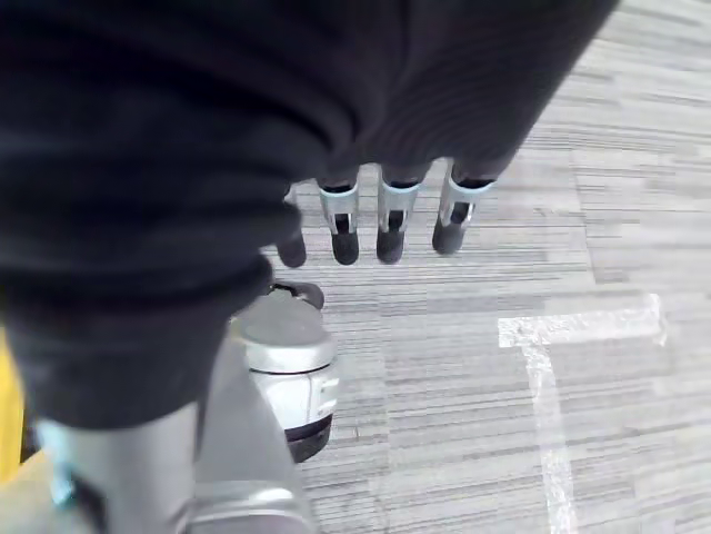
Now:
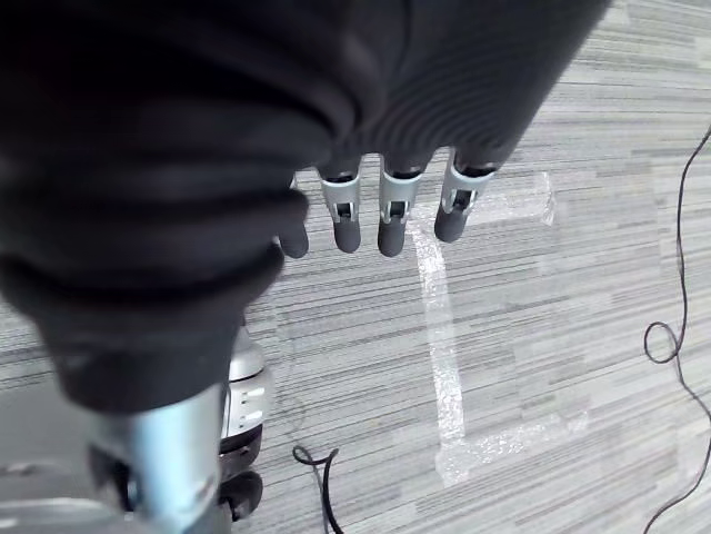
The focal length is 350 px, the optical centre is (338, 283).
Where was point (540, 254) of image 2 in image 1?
[655, 375]
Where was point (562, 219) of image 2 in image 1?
[675, 341]
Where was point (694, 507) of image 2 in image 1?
out of view
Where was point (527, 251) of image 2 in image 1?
[641, 372]
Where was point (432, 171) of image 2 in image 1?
[540, 287]
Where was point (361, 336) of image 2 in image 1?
[471, 451]
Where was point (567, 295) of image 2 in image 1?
[687, 422]
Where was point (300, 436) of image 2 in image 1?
out of view
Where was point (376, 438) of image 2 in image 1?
out of view
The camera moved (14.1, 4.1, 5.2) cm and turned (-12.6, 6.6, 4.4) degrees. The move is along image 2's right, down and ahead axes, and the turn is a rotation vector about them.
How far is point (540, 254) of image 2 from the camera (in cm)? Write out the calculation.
In image 1: (655, 375)
Lens distortion: small
With the camera's turn undone = (655, 375) rotated by (12.6, -6.6, -4.4) degrees = (585, 271)
Parallax in x = 585 − 540 = 45 px
Pixels from centre = 585 − 338 = 247 px
Depth = (focal length × move right − pixels from centre × move ahead) ÷ parallax = (350 × 14.1 − 247 × 5.2) ÷ 45 = (4935 − 1284.4) ÷ 45 = 3650.6 ÷ 45 = 81.1 cm
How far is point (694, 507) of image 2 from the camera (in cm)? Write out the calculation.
In image 1: out of view, so can't triangulate
Estimated depth ≈ 95.8 cm
